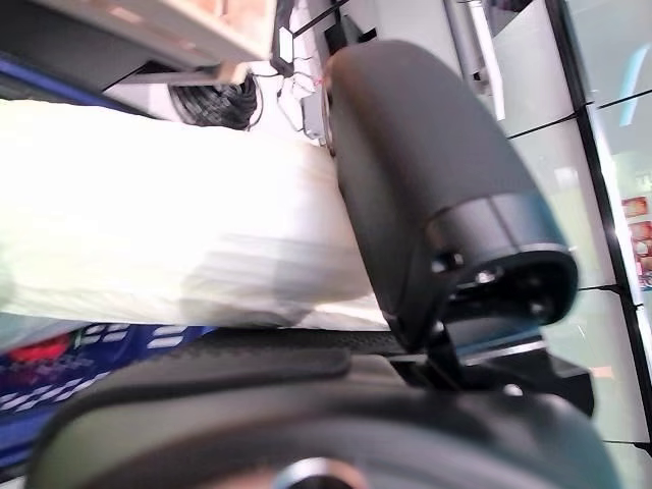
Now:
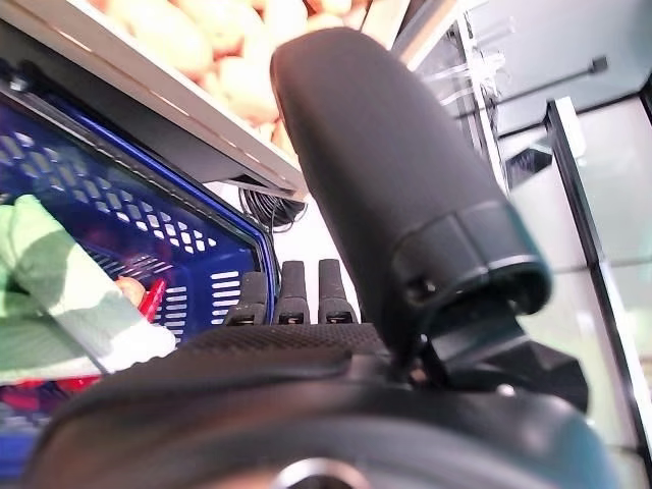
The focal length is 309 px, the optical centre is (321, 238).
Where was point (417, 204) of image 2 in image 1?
moved
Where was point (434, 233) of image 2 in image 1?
moved
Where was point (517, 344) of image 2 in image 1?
on the gripper
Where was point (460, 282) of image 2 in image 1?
on the gripper
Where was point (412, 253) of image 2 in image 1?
on the gripper
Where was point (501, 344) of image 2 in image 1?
on the gripper
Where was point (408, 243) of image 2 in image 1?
on the gripper
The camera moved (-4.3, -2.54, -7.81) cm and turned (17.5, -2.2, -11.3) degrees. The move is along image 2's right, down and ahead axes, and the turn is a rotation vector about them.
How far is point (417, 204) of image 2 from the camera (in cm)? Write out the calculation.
Match in image 1: it moved, so can't triangulate
Depth ~ 5.5 cm
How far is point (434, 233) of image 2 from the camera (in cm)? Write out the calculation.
Match in image 1: it moved, so can't triangulate
Depth ~ 5.3 cm
